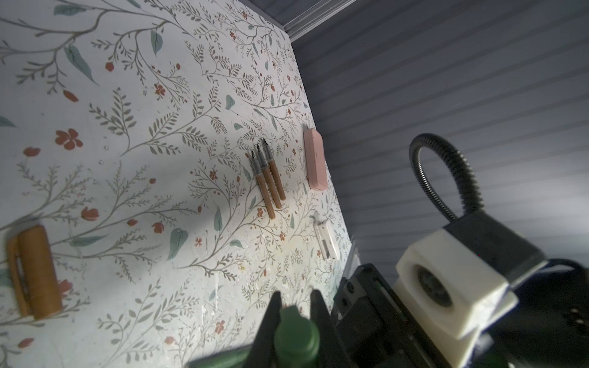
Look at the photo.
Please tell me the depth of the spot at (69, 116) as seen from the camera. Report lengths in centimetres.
Around 17.3 centimetres

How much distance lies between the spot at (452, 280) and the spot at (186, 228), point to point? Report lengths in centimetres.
Around 24.7 centimetres

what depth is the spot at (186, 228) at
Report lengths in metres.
Around 0.240 metres

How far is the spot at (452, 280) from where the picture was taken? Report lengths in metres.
Around 0.077 metres

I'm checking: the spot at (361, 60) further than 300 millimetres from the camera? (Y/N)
Y

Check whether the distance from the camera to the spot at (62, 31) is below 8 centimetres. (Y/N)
N

